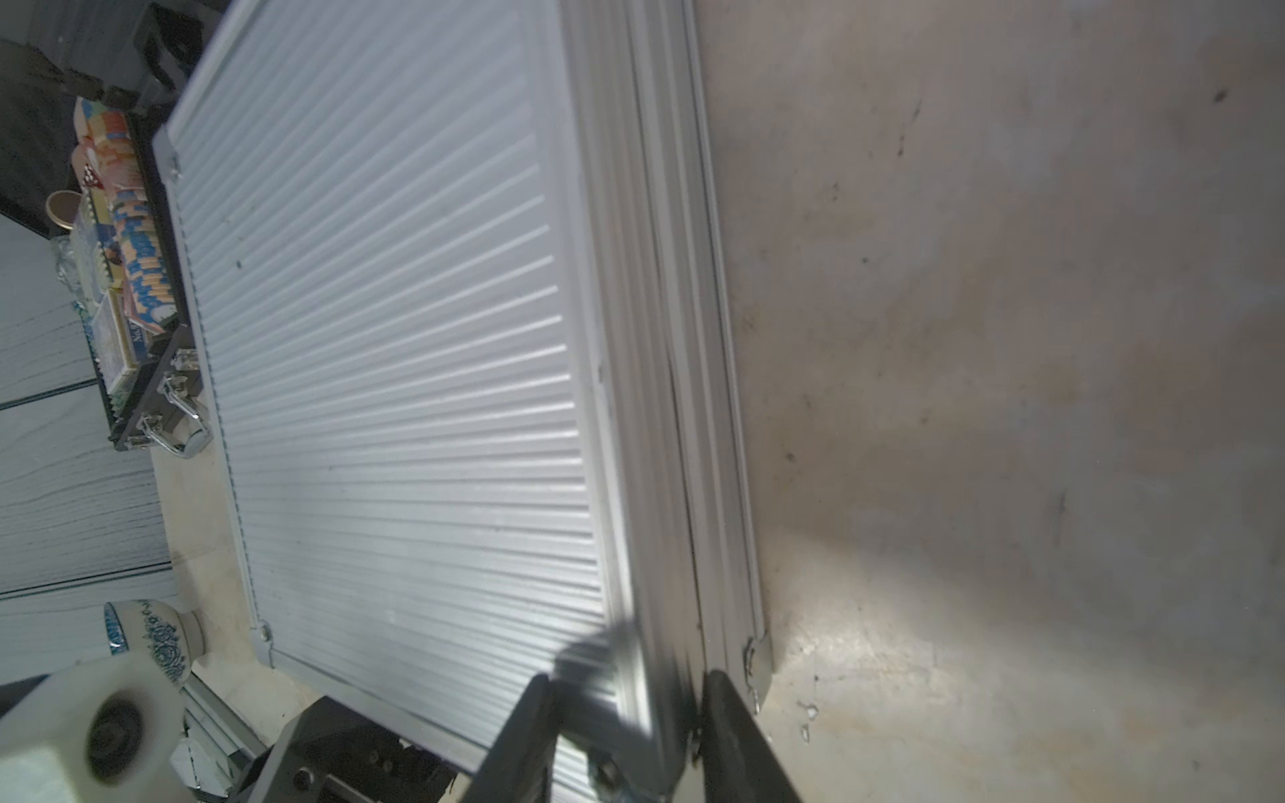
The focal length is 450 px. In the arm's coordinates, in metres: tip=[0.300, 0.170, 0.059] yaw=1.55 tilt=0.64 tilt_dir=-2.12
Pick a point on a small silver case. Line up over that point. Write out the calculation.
Small silver case: at (390, 346)
Going straight down, the gripper lands at: (638, 673)
Offset right in the image: about -0.058 m
Offset up in the image: about 0.063 m
Image right, in the arm's axes = (cos(yaw), sin(yaw)) = (cos(1.55), sin(1.55)) = (0.021, 1.000)
Image up, in the arm's axes = (-sin(yaw), cos(yaw)) = (-1.000, 0.021)
Move = offset right * image right + offset up * image up = -0.058 * (0.021, 1.000) + 0.063 * (-1.000, 0.021) = (-0.064, -0.057) m
New position = tip + move = (0.300, 0.170) + (-0.064, -0.057) = (0.236, 0.113) m
Distance to move = sqrt((-0.064)^2 + (-0.057)^2) = 0.086 m
Lined up already (within 0.02 m)? 0.086 >= 0.02, so no
